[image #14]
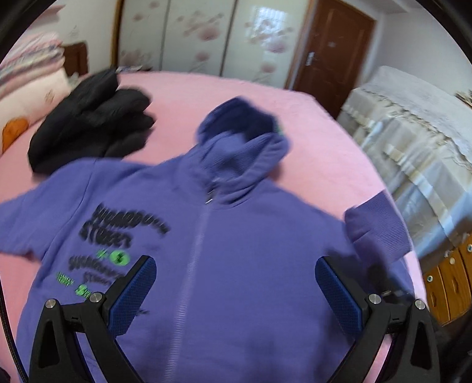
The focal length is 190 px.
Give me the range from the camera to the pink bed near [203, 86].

94.4 centimetres

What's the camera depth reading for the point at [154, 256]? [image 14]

23.1 centimetres

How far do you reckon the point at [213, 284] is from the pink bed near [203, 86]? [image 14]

102.5 centimetres

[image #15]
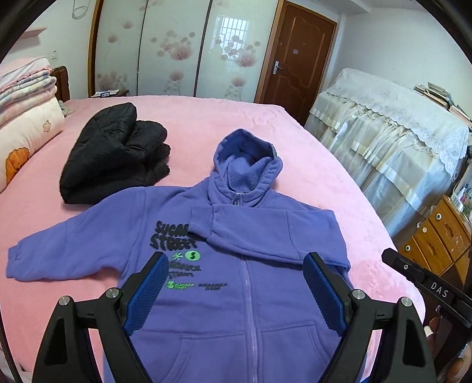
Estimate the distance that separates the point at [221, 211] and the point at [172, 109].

91.5 centimetres

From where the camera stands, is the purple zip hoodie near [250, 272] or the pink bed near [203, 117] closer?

the purple zip hoodie

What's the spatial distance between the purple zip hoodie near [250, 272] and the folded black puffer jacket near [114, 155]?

38.0 centimetres

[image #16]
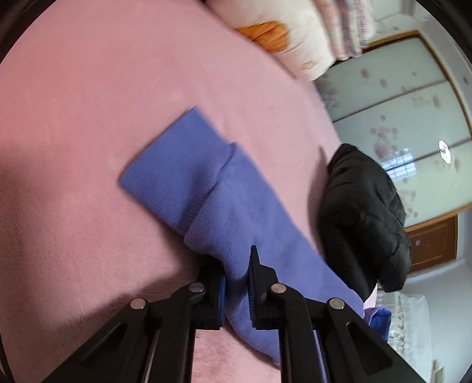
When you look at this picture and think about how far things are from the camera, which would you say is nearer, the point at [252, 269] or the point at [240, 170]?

the point at [252, 269]

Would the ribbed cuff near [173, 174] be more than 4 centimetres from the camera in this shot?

yep

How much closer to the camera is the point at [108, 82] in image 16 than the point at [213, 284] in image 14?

13.6 centimetres

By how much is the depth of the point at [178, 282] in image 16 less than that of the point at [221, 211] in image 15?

36.5 centimetres

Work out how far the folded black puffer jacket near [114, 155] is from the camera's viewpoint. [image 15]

35.1 centimetres

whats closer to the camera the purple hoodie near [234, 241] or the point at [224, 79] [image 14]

the purple hoodie near [234, 241]

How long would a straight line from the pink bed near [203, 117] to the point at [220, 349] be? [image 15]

104.2 centimetres

